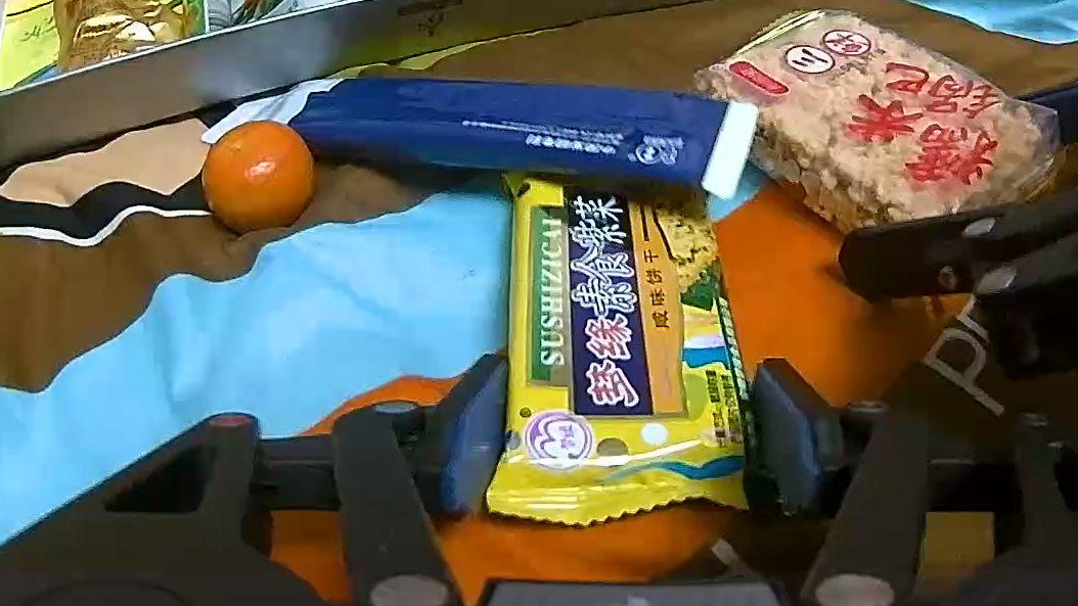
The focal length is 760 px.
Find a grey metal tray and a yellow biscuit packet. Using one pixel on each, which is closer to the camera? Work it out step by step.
Grey metal tray: pixel (176, 79), depth ≈ 21.5 cm
Yellow biscuit packet: pixel (630, 416), depth ≈ 14.1 cm
Compare the depths: 14.1 < 21.5
Closer to the camera: yellow biscuit packet
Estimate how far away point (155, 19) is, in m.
0.24
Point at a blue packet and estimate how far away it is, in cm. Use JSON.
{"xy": [614, 134], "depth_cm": 18.9}
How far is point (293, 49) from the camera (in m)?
0.23
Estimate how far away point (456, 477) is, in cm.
10.5
